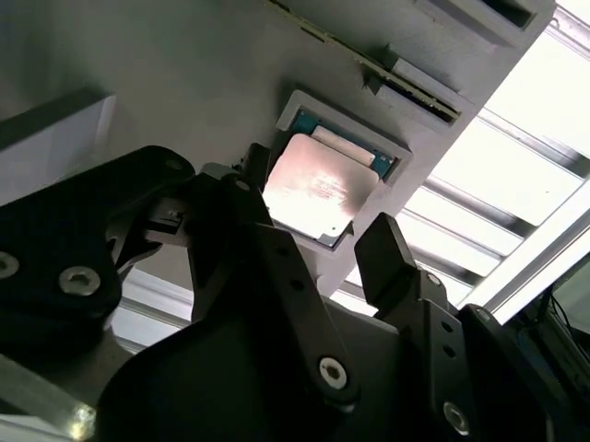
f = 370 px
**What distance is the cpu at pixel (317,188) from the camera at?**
About 162 mm

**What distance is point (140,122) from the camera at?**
About 164 mm

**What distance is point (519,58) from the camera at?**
About 144 mm

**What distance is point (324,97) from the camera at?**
About 155 mm

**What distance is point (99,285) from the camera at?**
About 64 mm

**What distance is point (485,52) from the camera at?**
About 143 mm

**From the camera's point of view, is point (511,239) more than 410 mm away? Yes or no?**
No

